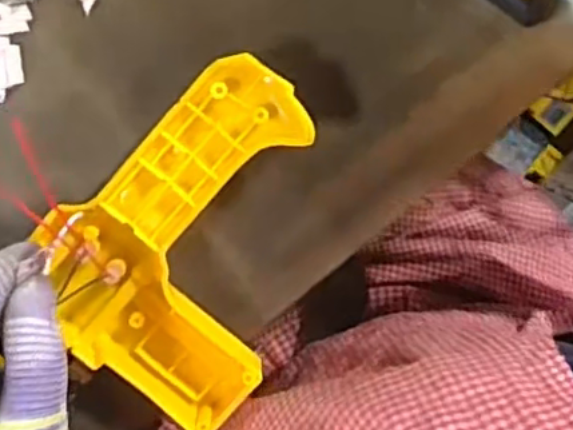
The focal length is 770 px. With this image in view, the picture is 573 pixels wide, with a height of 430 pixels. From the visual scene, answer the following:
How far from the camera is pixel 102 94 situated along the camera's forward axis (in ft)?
1.165

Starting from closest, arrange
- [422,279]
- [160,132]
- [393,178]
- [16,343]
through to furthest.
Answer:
[16,343], [160,132], [393,178], [422,279]

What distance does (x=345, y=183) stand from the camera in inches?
14.60

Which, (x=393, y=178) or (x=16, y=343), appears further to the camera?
(x=393, y=178)

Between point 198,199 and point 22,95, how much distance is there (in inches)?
3.83

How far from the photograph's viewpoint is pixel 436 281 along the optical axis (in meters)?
0.455

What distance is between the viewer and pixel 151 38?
0.359 metres

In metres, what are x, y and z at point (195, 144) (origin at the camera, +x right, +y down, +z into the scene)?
(-0.040, -0.031, 0.339)

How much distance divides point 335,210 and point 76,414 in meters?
0.159

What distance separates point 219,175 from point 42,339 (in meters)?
0.100

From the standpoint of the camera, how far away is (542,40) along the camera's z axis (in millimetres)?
360

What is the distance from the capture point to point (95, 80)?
0.355 meters

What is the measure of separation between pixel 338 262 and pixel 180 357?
0.288 feet

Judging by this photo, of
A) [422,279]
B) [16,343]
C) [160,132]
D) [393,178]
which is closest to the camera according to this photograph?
[16,343]

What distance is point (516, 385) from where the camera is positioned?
27.4cm

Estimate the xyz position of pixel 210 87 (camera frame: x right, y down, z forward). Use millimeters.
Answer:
(-32, -54, 328)

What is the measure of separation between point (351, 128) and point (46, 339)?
17.0 centimetres

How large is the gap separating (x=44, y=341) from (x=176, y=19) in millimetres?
161

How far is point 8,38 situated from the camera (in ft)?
1.151

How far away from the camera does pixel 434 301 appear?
1.493 ft

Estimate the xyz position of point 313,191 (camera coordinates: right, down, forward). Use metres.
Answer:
(0.013, -0.011, 0.369)

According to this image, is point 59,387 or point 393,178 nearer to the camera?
point 59,387

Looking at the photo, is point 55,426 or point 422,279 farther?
point 422,279
